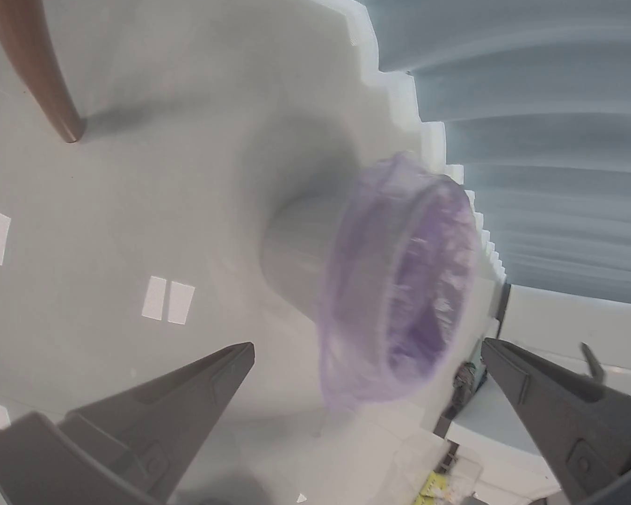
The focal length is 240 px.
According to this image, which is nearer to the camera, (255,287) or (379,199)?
(379,199)

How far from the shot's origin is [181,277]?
1.001 feet

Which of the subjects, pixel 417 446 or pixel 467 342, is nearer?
pixel 417 446

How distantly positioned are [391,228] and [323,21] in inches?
17.63

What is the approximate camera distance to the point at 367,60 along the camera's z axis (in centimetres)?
42.0

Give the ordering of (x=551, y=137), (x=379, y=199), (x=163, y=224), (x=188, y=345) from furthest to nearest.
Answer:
(x=551, y=137) → (x=188, y=345) → (x=163, y=224) → (x=379, y=199)

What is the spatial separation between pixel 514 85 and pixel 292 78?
0.433 meters

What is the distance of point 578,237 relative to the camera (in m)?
0.673

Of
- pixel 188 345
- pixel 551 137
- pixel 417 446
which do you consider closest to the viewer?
pixel 188 345

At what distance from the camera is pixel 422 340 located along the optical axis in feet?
0.939

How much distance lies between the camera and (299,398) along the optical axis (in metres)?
0.470

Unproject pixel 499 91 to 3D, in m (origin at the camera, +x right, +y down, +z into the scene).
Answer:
(0.364, -0.327, 0.332)

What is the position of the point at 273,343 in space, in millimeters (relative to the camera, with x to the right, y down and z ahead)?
(-74, 158, 414)

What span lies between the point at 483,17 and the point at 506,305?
8.638ft

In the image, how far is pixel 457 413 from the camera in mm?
1263

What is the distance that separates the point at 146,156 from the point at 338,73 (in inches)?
14.24

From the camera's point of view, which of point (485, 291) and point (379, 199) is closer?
point (379, 199)

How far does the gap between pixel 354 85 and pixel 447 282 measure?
41.8 centimetres

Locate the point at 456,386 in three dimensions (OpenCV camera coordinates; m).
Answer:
(0.872, 0.909, 1.306)

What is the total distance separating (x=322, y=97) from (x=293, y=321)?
1.325 feet

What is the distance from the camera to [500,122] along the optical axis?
463mm

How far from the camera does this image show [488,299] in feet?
5.313

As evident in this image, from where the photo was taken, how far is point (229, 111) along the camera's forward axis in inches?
11.67
